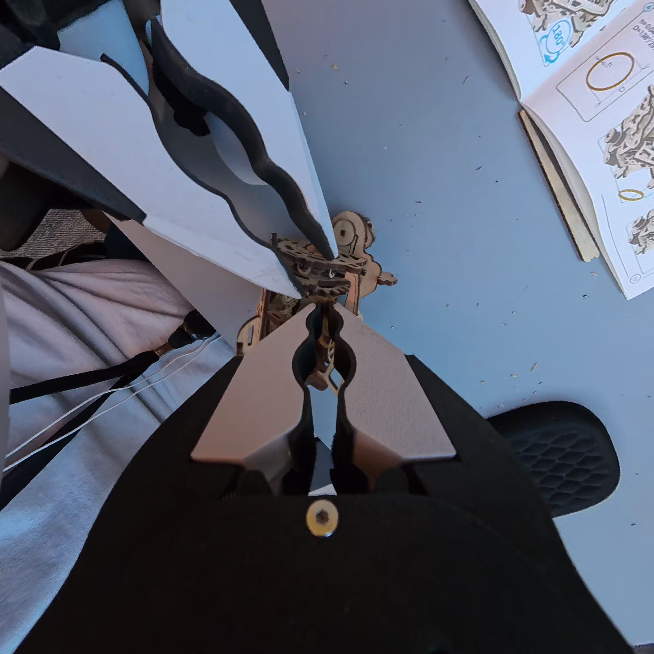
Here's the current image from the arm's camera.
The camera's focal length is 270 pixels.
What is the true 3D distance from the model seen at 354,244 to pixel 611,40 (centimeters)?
approximately 15.9 cm
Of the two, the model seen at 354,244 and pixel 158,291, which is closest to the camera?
the model seen at 354,244
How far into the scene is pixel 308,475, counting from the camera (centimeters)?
approximately 27.1 cm
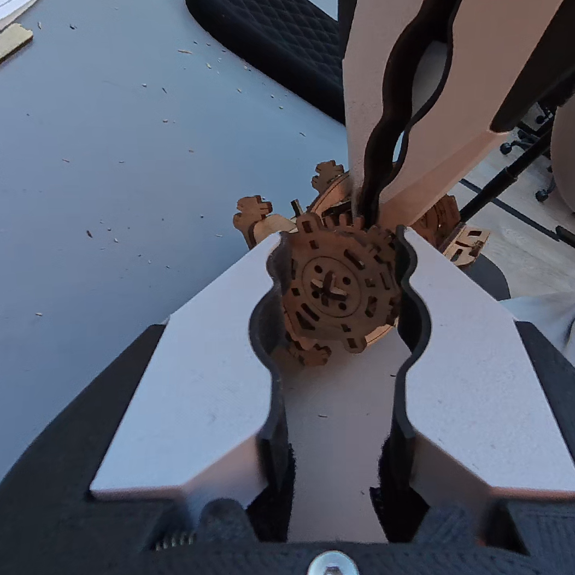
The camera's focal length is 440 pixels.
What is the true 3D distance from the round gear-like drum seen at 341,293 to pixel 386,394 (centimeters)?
approximately 7.8 cm
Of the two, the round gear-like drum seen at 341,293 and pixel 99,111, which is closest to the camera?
the round gear-like drum seen at 341,293
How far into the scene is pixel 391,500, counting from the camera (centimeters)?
approximately 17.5 cm
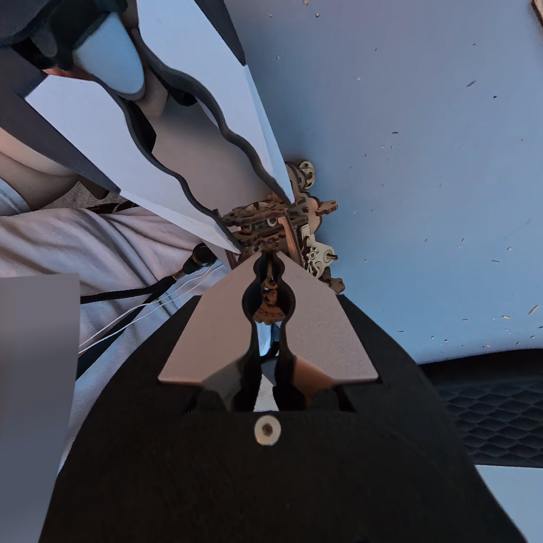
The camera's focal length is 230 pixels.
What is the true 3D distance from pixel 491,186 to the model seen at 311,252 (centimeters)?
approximately 11.6 cm
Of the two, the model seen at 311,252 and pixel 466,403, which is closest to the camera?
the model seen at 311,252
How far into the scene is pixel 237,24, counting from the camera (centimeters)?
approximately 14.4 cm
